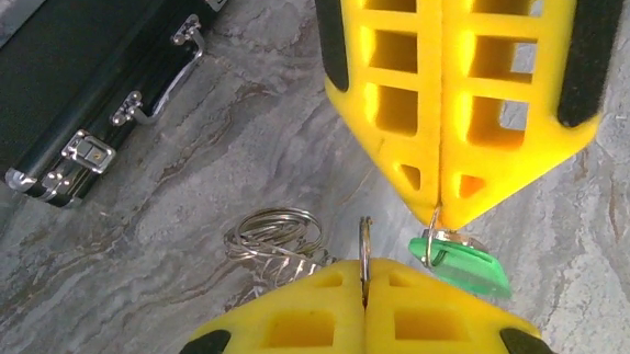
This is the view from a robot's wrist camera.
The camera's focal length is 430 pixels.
[request] Estimate how far the black case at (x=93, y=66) sits to the left or right of the gripper tips.
Options: 23.8 centimetres left | 23.8 centimetres right
[reply] 23.8 centimetres left
[request] From the fingertips, how far forward (along the gripper axis) is the black case?
Options: 52.4 centimetres | 93.9 centimetres | 168.2 centimetres | 29.3 centimetres
[reply] 29.3 centimetres
